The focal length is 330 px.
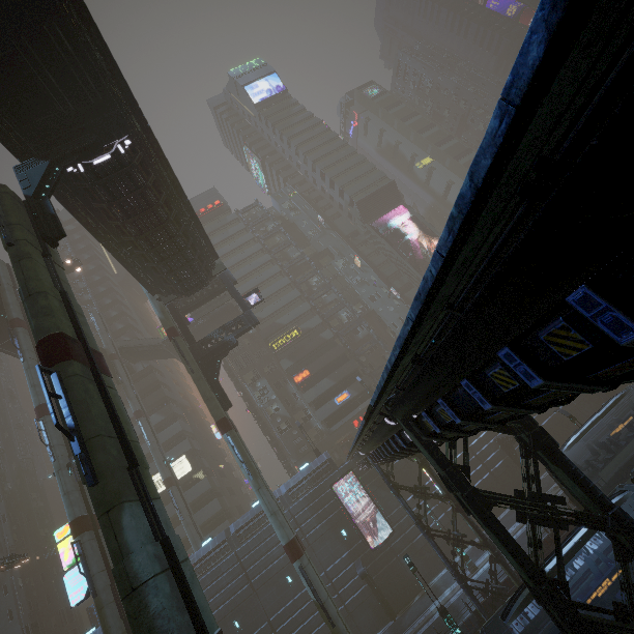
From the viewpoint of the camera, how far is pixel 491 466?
1295 inches

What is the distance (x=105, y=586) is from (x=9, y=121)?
25185 millimetres

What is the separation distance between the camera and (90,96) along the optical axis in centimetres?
1425

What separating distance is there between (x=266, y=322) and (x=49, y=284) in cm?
4113

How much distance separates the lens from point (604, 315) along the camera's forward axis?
2.60 meters

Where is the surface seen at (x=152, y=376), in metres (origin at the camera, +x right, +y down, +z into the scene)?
(-25.41, 9.14, 51.09)

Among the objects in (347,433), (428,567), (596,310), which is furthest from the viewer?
(347,433)

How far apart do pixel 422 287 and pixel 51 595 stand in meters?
70.3

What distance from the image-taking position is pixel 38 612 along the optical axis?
43.2 m

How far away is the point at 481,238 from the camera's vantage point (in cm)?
336

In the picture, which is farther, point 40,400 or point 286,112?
point 286,112

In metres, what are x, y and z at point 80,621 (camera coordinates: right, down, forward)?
(-35.71, 45.75, 49.84)

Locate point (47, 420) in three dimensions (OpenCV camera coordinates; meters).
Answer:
(-19.96, 7.59, 24.41)

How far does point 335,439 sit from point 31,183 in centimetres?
4255

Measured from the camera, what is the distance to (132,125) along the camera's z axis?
15952 millimetres

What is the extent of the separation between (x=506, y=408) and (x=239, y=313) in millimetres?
47223

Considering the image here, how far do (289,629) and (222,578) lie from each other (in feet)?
23.4

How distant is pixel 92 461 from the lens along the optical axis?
8184 millimetres

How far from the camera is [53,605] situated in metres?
46.2

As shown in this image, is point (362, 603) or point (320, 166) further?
point (320, 166)

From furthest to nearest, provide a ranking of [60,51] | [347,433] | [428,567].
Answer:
[347,433]
[428,567]
[60,51]

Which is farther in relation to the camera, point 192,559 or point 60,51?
point 192,559

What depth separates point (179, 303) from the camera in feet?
106
